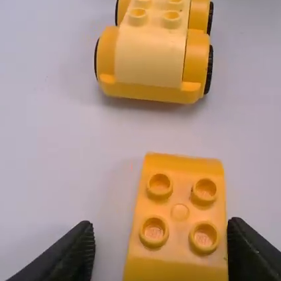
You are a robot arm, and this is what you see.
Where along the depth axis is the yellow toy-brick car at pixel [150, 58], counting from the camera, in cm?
11.9 centimeters

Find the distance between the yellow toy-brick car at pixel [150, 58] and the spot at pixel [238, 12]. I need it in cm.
12.9 centimeters

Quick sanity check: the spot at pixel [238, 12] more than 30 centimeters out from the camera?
No

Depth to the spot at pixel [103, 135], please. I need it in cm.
13.3 centimeters

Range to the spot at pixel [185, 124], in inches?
5.4 inches

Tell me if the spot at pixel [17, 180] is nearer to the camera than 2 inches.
No

